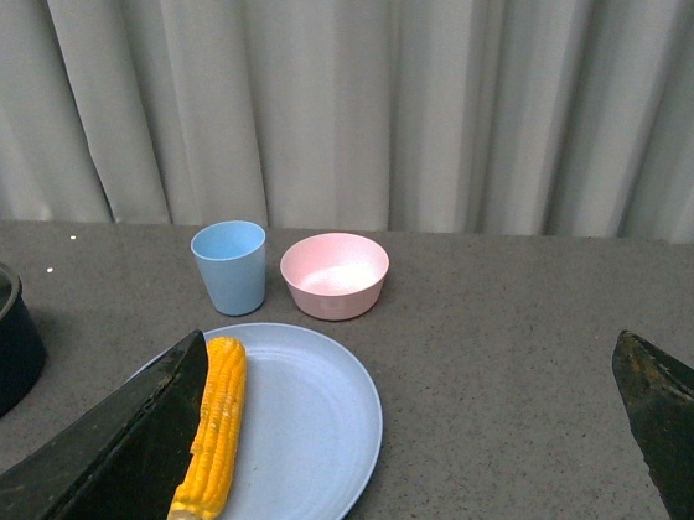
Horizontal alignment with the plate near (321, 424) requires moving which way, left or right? left
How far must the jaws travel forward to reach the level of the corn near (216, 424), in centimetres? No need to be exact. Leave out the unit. 17
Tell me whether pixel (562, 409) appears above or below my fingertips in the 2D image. below
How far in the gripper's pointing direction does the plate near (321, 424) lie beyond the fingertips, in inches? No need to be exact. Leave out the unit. 8
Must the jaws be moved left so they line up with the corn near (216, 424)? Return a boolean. true
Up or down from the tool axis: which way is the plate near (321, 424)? down
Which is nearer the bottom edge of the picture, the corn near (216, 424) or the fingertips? the corn near (216, 424)
